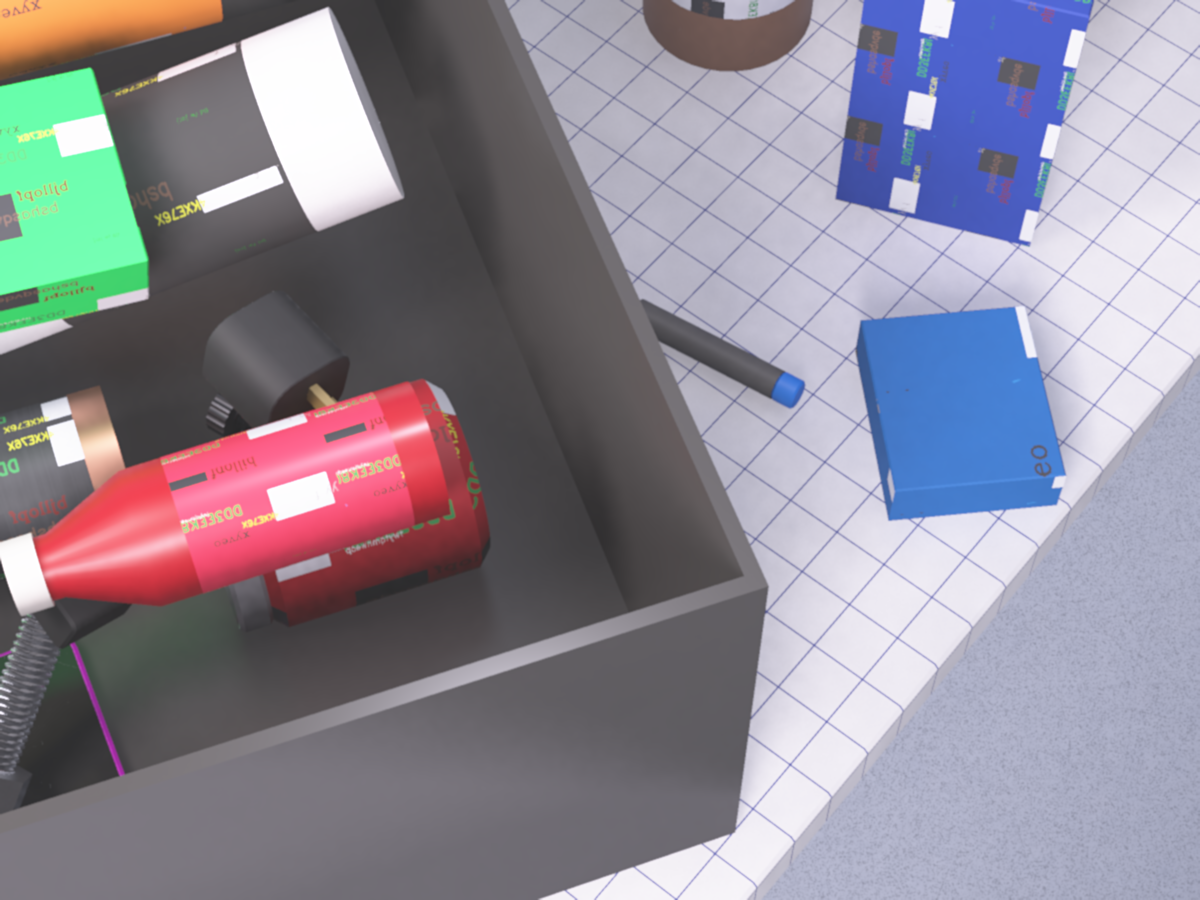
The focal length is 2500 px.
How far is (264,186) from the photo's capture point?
105.0cm

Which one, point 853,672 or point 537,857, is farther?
point 853,672

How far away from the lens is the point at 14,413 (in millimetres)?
1085

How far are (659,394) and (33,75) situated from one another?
49.5cm

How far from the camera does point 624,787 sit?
0.97 metres

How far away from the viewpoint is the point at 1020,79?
111.6 cm

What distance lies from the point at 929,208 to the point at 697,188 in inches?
4.49

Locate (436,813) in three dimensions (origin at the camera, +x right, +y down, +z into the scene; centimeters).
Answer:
(-6.1, 13.5, 92.8)

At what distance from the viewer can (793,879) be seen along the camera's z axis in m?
1.81

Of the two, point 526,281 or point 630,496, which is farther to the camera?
point 526,281

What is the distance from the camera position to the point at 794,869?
181.3 cm

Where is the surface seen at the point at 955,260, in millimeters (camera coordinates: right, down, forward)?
(172, -92, 1210)

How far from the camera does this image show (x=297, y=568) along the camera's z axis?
104.0cm

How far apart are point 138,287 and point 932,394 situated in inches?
14.22

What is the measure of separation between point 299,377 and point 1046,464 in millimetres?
339

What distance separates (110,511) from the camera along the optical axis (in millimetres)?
963

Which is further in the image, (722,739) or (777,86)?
(777,86)
